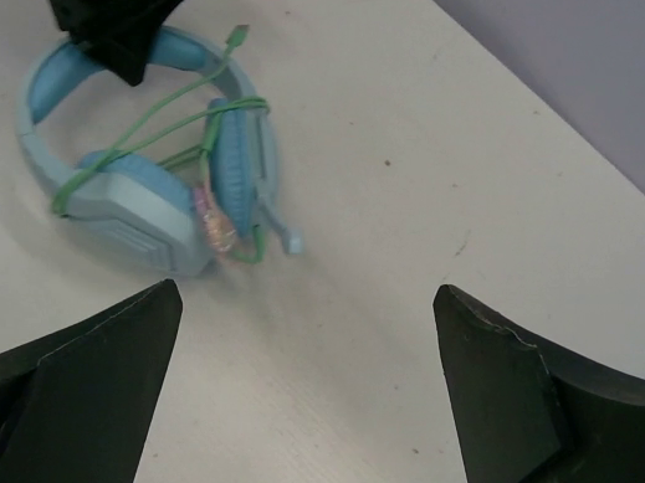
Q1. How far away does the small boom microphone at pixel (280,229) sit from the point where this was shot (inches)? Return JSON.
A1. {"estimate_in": 14.7}

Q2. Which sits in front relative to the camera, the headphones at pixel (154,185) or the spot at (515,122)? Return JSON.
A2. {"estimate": "headphones at pixel (154,185)"}

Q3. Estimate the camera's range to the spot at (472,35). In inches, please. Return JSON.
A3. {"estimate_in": 23.1}

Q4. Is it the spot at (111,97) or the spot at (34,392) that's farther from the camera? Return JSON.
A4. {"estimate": "spot at (111,97)"}

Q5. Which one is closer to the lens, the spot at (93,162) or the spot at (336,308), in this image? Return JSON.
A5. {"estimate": "spot at (93,162)"}

